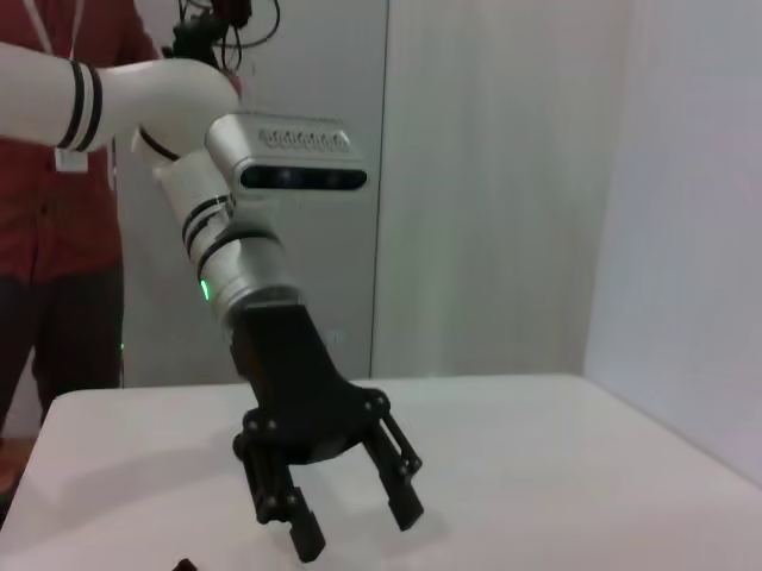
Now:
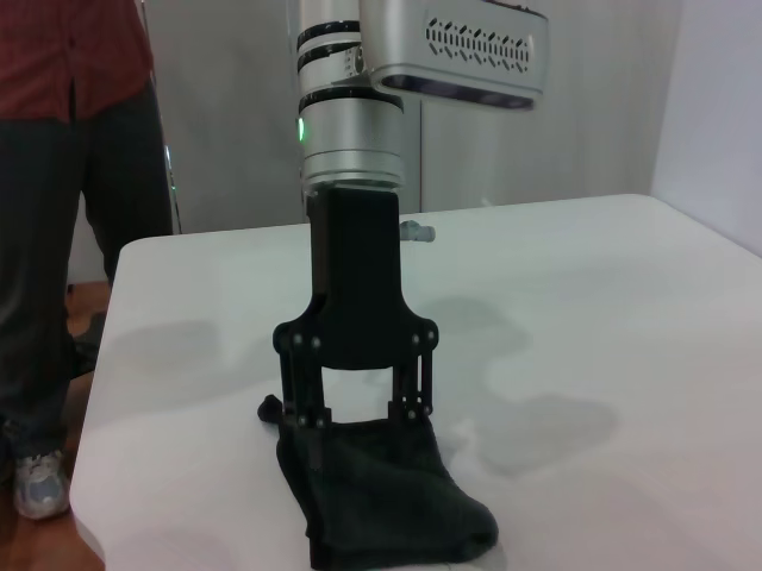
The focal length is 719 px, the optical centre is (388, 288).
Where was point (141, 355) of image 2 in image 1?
[58, 509]
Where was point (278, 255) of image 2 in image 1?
[216, 413]
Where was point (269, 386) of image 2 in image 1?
[188, 548]
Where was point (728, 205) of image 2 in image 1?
[652, 388]
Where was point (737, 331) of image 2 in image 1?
[662, 512]
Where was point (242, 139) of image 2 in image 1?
[198, 301]
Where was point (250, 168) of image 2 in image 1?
[203, 329]
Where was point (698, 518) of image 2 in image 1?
out of view
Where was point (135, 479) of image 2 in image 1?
out of view
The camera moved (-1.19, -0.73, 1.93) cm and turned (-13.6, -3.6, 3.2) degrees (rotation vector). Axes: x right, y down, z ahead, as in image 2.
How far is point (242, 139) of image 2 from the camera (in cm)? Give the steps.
Match in image 1: (198, 301)
Lens distortion: small
Without the rotation = (198, 301) rotated by (13.6, 3.6, -3.2) degrees = (238, 138)
Shift in x = 238 − 242 = -4 px, too small to triangulate
Depth ≈ 189.4 cm
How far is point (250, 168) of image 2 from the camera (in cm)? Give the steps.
Match in image 1: (203, 329)
Lens distortion: small
Without the rotation = (203, 329) rotated by (13.6, 3.6, -3.2) degrees = (246, 167)
Shift in x = 246 − 250 = -4 px, too small to triangulate
Depth ≈ 193.3 cm
